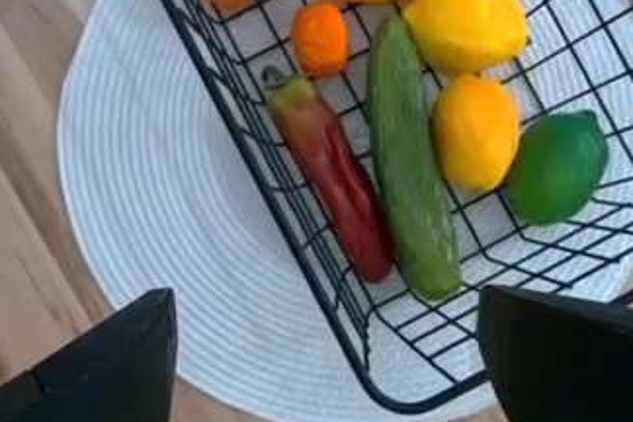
Quick one, camera's view: which side of the cucumber is farther from the gripper, right or left?
a) right
b) left
Answer: a
Reading the scene right to left like a line of text, which comes first, the green fruit located at (553, 163) or the red chilli?
a) the red chilli
b) the green fruit
Answer: b
If a sideways scanning beam hits the red chilli after the green fruit located at (553, 163), is it travelling toward the right or left?
a) right
b) left
Answer: b
On which side of the cucumber, right or left as the camera sees it, should a brace go so it doesn't tip when the gripper pulls it sideways?
a) left
b) right
Answer: a
